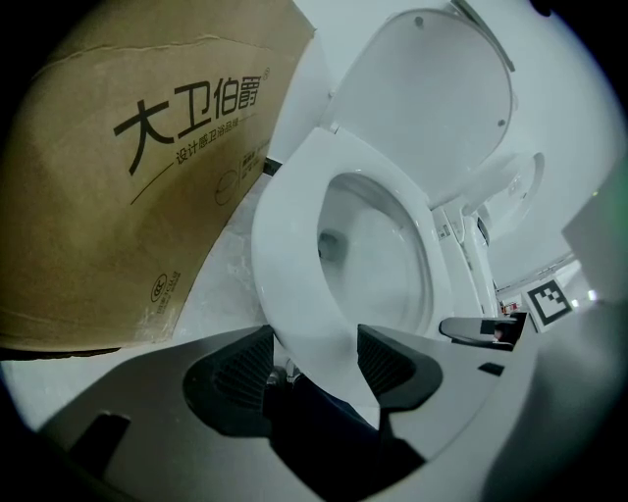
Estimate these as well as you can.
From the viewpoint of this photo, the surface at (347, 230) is forty-two centimetres away.
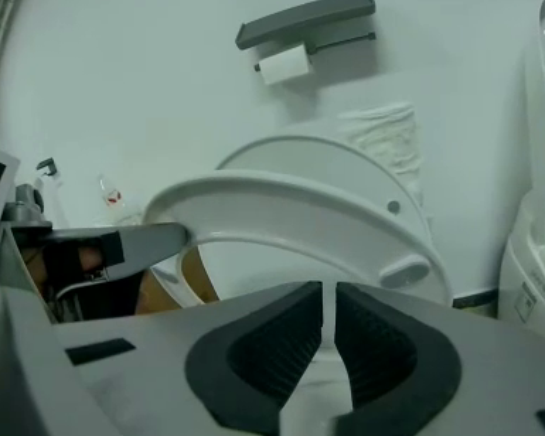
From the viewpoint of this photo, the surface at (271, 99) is forty-nine centimetres away.
